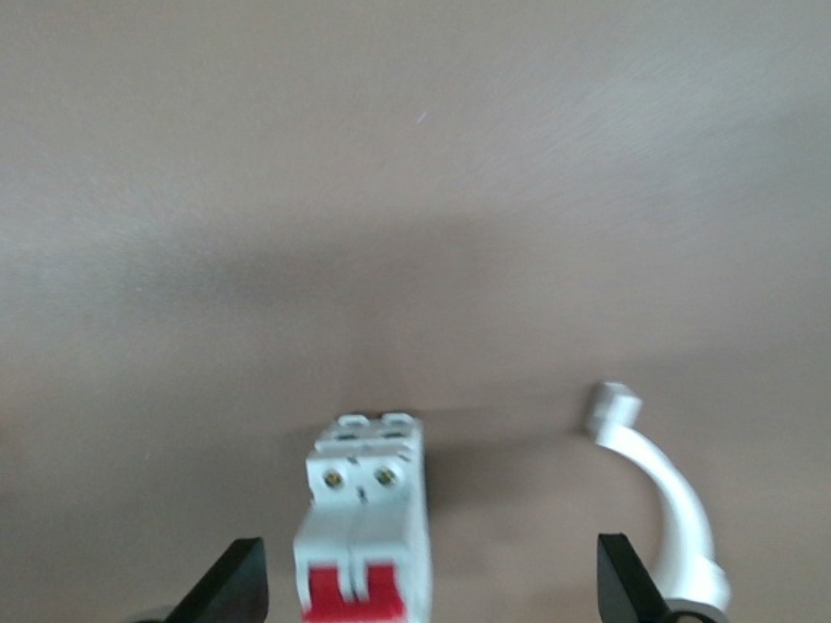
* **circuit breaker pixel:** [361, 542]
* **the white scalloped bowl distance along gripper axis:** not visible
